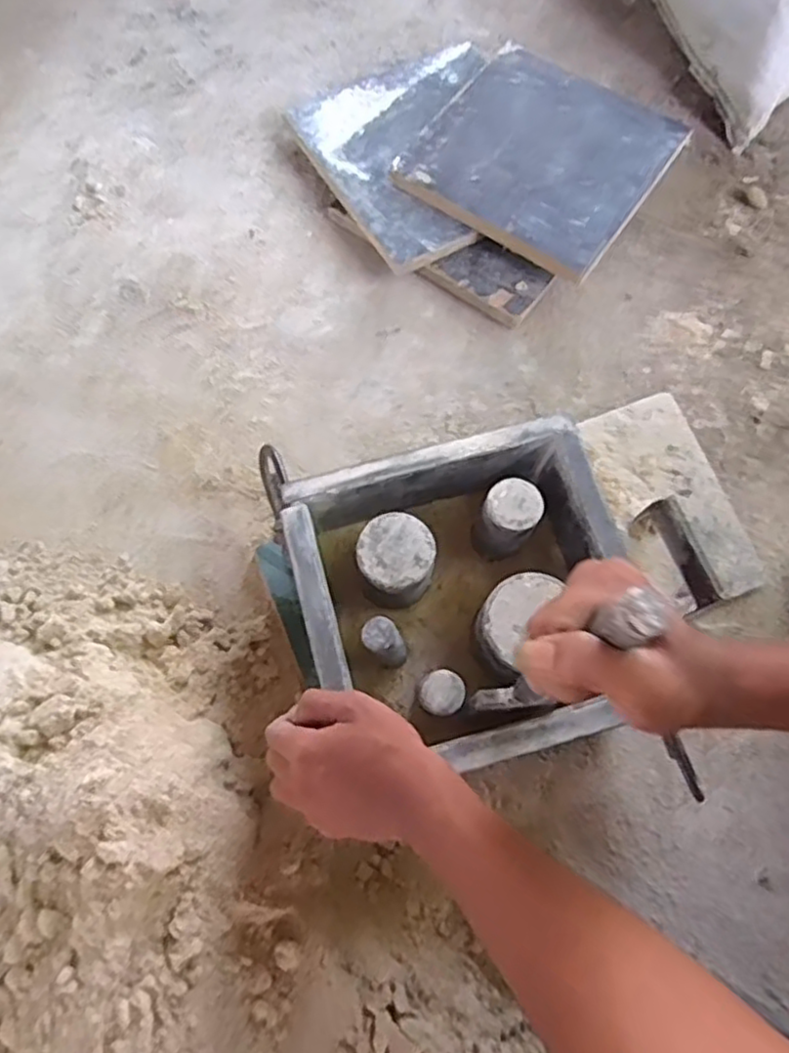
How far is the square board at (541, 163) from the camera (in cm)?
75.7
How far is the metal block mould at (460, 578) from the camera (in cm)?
56.2
